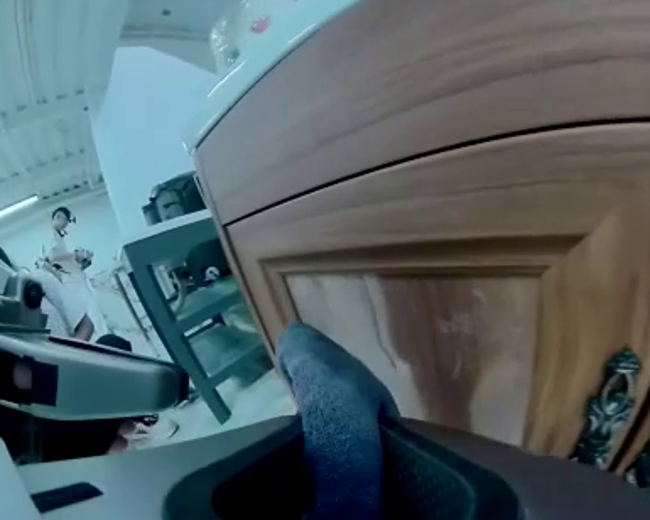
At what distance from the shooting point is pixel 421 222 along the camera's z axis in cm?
10.2

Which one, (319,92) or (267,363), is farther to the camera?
(267,363)

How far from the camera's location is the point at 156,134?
2688mm

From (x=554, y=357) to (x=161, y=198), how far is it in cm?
285.5

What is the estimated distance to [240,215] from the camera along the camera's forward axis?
194mm

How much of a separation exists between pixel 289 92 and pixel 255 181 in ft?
0.204

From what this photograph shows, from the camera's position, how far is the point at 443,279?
109mm

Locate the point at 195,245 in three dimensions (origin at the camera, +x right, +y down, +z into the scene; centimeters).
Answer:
(-46.5, -5.8, 87.5)

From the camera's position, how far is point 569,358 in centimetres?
7.3

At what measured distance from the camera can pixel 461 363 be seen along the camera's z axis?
0.116m

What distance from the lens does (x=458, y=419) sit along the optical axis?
0.127 meters

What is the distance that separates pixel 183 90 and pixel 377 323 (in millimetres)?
4219

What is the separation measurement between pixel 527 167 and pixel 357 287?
4.17 inches

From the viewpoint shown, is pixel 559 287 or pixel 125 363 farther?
pixel 125 363

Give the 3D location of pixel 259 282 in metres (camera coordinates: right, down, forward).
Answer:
(-0.057, 0.019, 0.217)

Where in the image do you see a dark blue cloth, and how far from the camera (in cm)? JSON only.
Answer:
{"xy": [340, 434], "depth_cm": 7.4}

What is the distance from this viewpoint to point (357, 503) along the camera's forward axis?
0.071m

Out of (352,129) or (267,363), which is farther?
(267,363)
